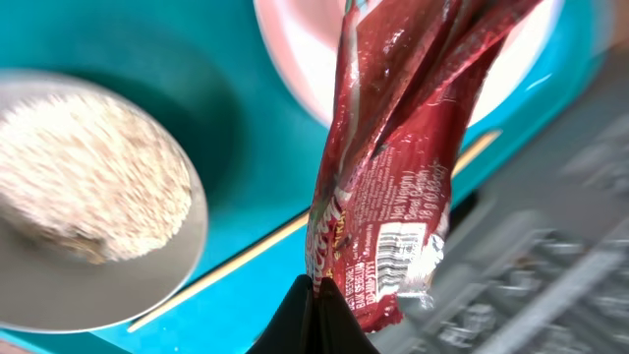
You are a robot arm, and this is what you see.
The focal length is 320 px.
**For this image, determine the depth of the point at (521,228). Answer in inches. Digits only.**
8.0

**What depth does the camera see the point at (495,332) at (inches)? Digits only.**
6.8

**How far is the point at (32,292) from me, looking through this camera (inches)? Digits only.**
6.4

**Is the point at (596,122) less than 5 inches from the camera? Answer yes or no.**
No

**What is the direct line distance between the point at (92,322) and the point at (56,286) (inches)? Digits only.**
1.2

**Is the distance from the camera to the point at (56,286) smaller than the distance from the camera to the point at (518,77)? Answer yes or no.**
Yes

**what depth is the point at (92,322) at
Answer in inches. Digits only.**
6.4

